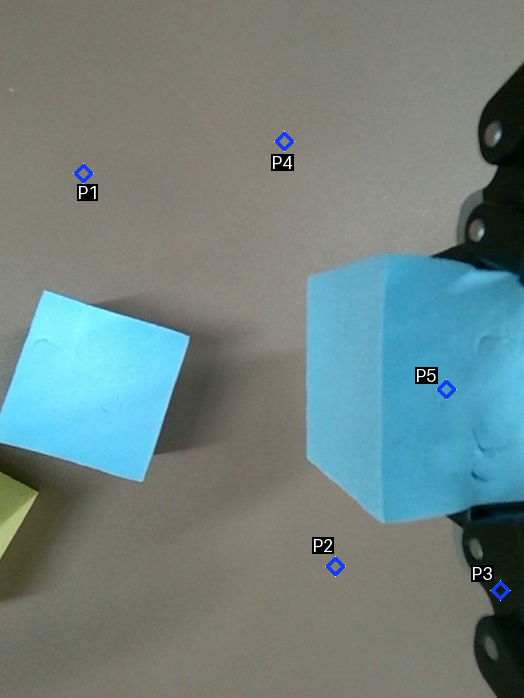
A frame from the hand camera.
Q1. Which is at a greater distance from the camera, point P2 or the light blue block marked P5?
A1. point P2

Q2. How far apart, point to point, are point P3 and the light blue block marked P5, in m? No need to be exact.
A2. 0.05

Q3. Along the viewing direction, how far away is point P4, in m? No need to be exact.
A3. 0.27

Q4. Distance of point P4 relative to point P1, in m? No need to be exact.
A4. 0.11

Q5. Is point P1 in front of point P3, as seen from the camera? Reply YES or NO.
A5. NO.

